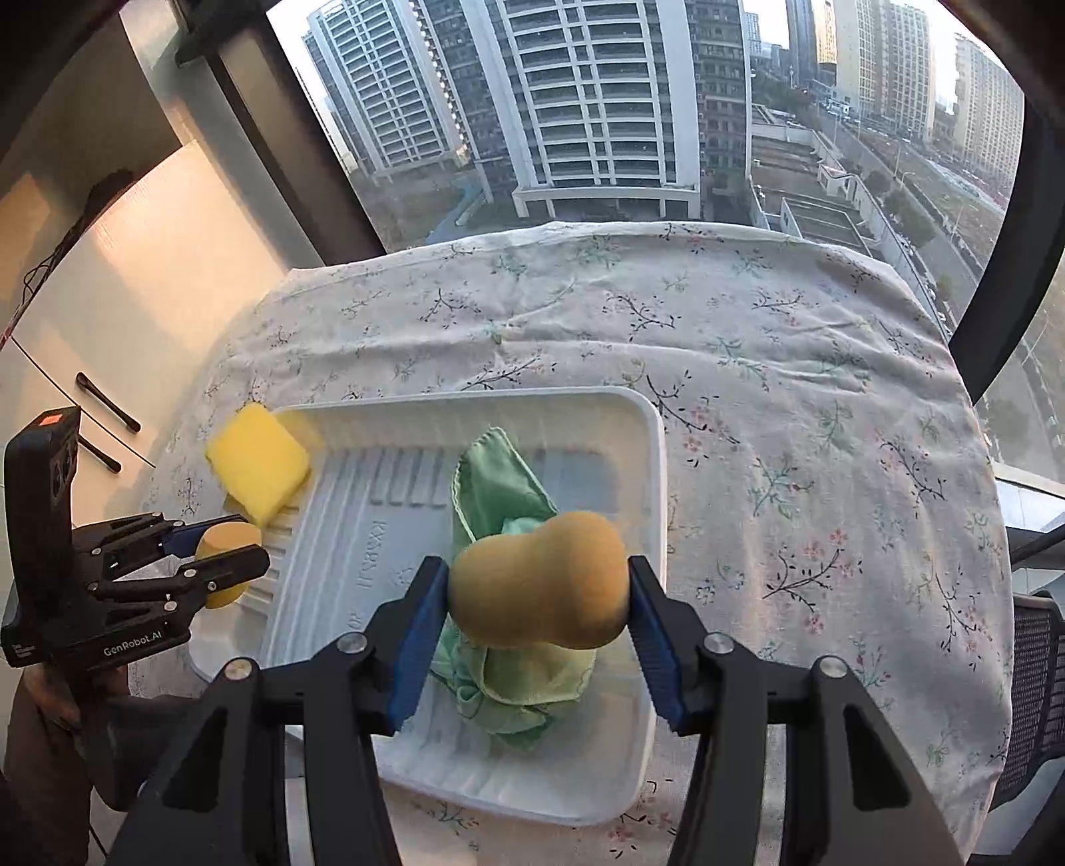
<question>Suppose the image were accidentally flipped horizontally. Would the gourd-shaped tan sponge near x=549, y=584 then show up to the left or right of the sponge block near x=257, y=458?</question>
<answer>Left.</answer>
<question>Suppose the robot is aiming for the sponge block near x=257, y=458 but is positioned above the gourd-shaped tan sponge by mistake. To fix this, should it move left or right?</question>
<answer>Left.</answer>
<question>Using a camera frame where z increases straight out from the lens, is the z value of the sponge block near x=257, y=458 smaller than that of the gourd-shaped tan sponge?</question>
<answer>No.</answer>
